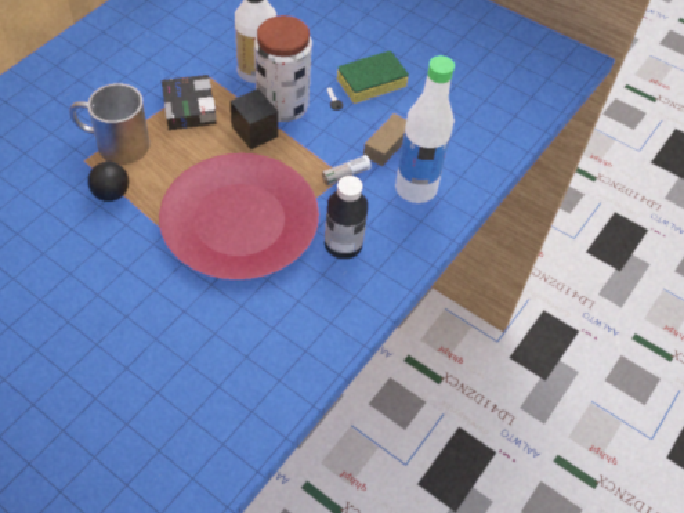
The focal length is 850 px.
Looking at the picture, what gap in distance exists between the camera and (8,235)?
3.708 feet

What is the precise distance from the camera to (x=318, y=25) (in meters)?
1.41

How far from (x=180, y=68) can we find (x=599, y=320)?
1295 millimetres

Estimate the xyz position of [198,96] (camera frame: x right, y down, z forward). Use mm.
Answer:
(-217, -242, 1266)

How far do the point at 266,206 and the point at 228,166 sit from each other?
0.282ft

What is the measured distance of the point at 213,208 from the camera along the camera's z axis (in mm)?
1174

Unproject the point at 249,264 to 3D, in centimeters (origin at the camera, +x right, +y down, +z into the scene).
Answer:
(-12.3, 1.1, 111.5)

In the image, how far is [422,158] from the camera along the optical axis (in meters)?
1.13

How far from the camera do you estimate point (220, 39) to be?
54.39 inches

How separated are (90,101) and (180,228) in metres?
0.22

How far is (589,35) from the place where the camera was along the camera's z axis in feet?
4.61

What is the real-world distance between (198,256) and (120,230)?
0.403 feet

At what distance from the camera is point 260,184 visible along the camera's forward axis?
1202 mm

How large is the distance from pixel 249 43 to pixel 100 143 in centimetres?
27.0

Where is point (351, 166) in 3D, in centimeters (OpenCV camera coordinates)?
(1.3, -12.8, 121.2)

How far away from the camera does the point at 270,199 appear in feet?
3.90

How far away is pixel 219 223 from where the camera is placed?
1.16 meters

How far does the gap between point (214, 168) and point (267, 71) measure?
0.16 m
